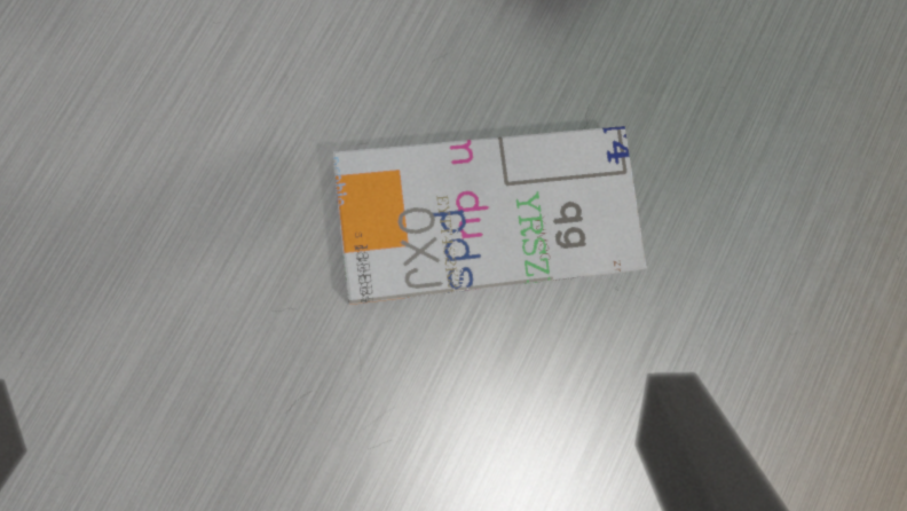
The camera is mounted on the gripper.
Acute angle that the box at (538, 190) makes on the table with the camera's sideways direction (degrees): 7
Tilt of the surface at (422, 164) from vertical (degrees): 90
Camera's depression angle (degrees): 79
